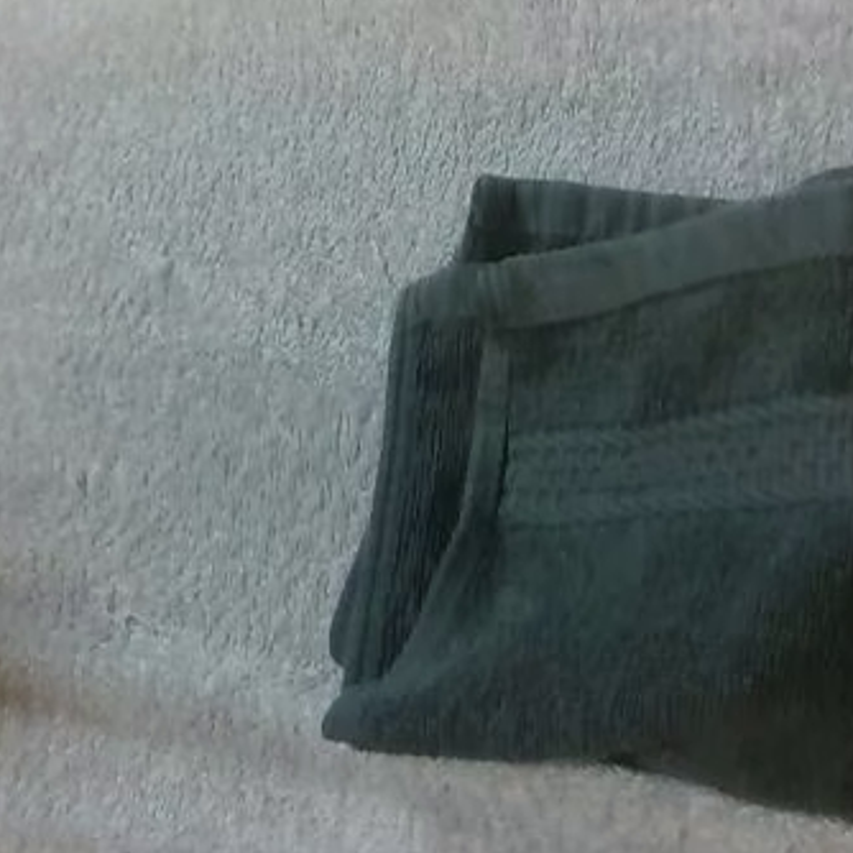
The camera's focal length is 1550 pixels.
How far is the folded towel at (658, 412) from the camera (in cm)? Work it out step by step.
Real span ~ 14.8 cm
Opposite edges: (617, 762), (683, 199)
Span in the image = sqrt((683 - 617)**2 + (762 - 199)**2) = 567 px
Depth = focal length * real span / span in the image = 1550 * 14.8 / 567 = 40.5 cm
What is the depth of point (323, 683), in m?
0.421
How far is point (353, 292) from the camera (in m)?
0.448
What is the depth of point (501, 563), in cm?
40.4
